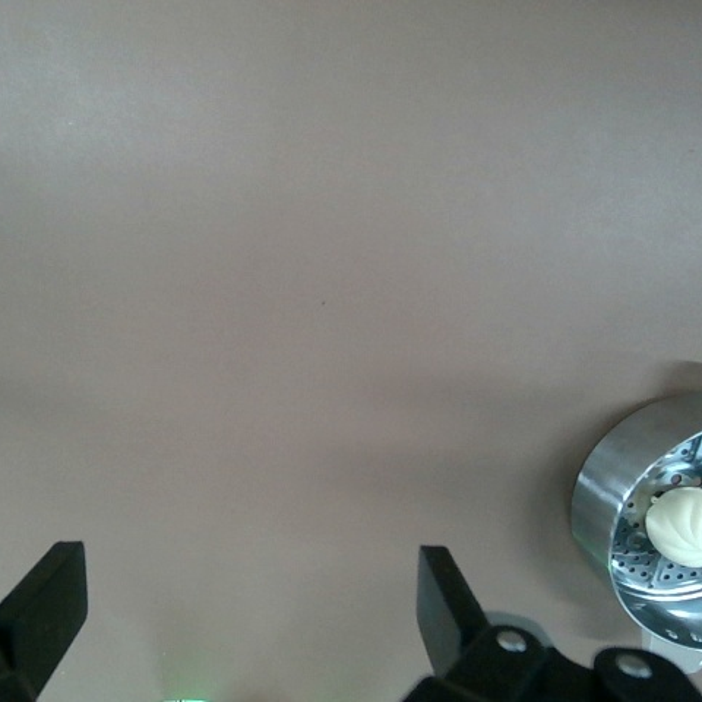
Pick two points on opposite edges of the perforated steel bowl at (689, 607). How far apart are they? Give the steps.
Real size ≈ 24.0 cm
Edges: (665, 399), (665, 639)
Size in pixels = 639 - 399 = 240 px
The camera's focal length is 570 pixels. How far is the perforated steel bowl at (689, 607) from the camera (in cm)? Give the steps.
Depth = focal length * real size / size in pixels = 570 * 24.0 / 240 = 57.0 cm
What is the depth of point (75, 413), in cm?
56.6
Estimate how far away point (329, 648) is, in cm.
63.1
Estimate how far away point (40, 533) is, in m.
0.598
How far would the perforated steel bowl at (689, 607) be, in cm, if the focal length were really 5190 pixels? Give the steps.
Depth = focal length * real size / size in pixels = 5190 * 24.0 / 240 = 519.0 cm
